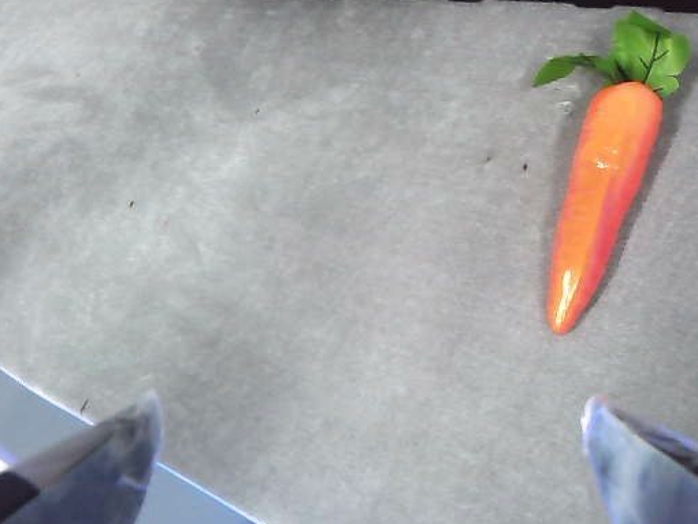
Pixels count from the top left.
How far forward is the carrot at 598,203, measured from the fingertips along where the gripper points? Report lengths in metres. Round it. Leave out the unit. 0.20
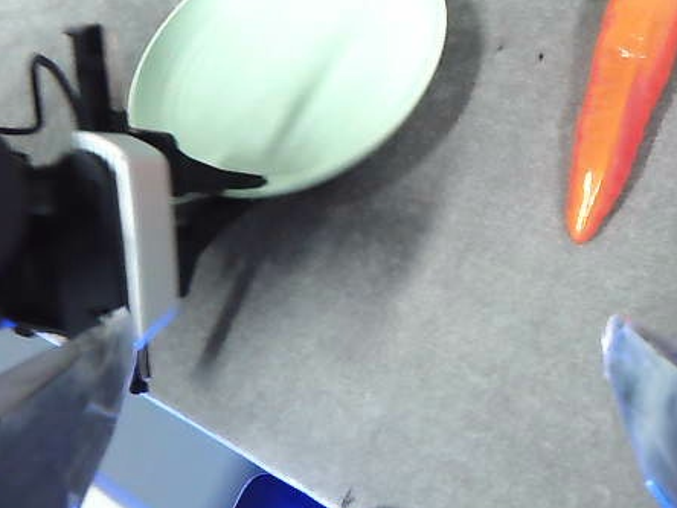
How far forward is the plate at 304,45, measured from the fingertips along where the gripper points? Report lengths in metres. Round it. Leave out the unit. 0.32
